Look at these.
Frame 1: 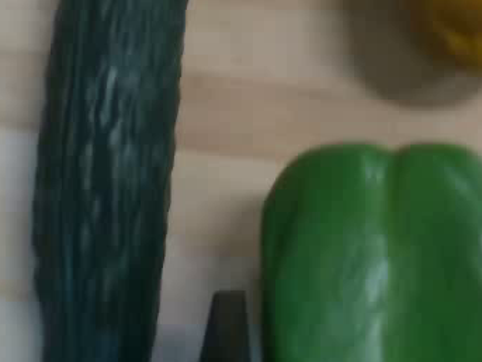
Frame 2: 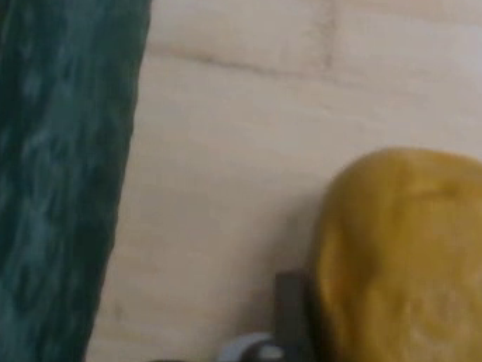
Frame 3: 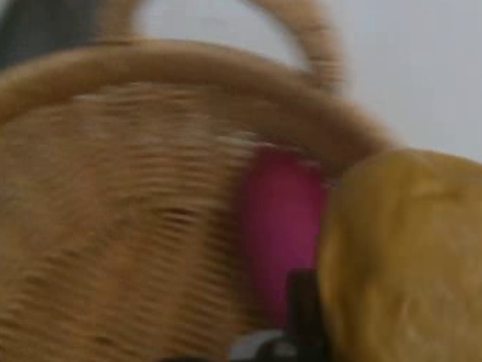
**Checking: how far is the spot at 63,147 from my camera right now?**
15.8 inches.

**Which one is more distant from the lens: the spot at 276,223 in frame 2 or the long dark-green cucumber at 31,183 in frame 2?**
The spot at 276,223 in frame 2.

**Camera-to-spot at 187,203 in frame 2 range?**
8.5 inches.

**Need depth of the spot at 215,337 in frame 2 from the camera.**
8.0 inches.

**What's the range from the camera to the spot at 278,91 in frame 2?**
8.9 inches.

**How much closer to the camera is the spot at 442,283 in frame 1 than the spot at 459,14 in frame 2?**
2.2 inches.

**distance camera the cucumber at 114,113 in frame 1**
8.4 inches.

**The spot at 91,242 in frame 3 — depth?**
16.4 inches.

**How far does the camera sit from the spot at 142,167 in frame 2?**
8.5 inches.

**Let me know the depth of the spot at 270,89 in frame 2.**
8.9 inches.

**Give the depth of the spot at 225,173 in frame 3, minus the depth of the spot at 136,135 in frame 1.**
7.6 inches.

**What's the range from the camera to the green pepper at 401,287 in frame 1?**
7.0 inches.

